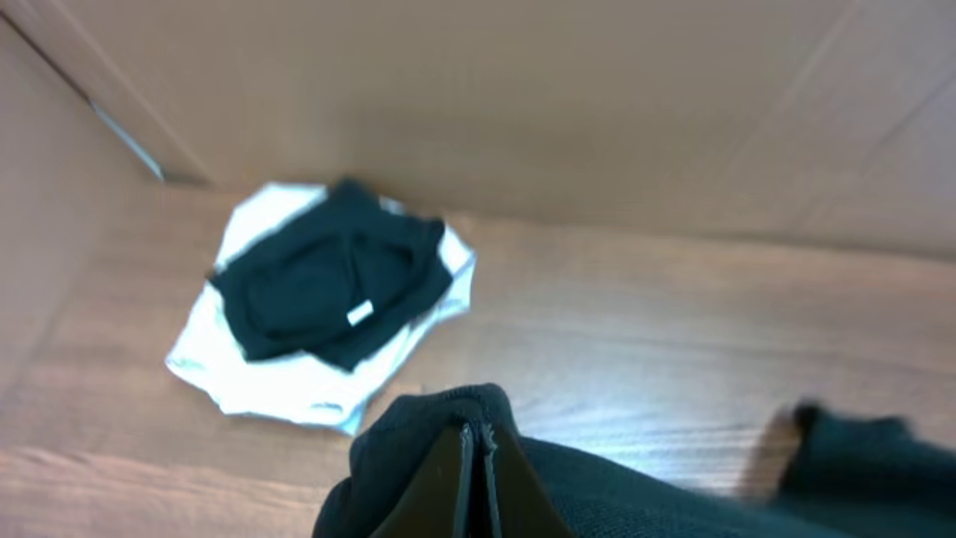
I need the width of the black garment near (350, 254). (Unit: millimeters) 223 millimeters
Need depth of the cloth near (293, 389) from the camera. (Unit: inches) 18.9 inches
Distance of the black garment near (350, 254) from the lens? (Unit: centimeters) 50.3 centimeters
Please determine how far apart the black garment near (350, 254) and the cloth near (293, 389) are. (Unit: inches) 5.7 inches
